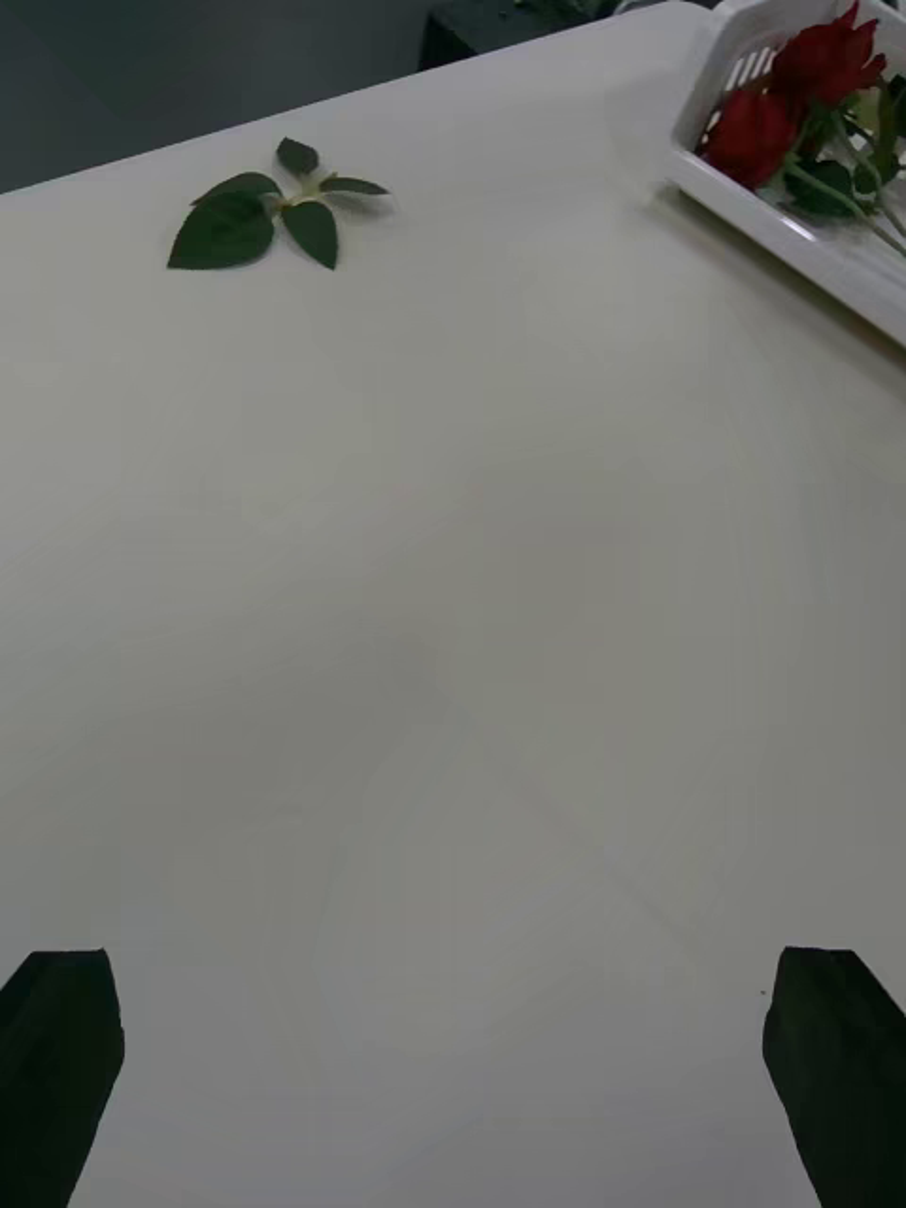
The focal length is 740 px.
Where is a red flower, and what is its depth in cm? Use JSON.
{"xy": [829, 65], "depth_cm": 57.8}
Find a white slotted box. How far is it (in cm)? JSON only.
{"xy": [735, 44], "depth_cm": 55.4}
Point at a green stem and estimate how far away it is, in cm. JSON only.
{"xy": [793, 170], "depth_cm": 60.2}
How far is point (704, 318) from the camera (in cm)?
53.3
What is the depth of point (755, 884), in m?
0.324
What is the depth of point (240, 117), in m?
1.823
